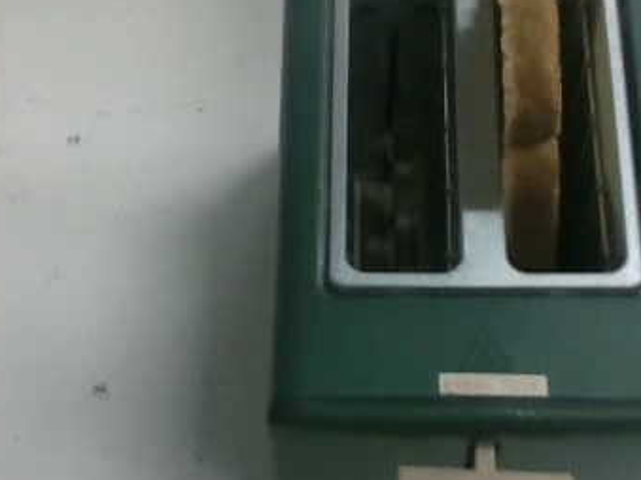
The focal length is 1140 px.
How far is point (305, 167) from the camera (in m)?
0.360
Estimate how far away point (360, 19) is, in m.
0.424
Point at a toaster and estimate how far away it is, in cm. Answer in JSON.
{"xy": [486, 341], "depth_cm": 33.2}
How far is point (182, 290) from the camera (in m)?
0.530
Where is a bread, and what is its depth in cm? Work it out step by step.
Position in the image: (526, 76)
Opposite edges: (503, 102), (560, 100)
Size in pixels = √((560 − 503)² + (102 − 100)²) = 57 px
Real size ≈ 1.6 cm
Depth = focal length × real size ÷ size in pixels = 1140 × 1.6 ÷ 57 = 32.0 cm
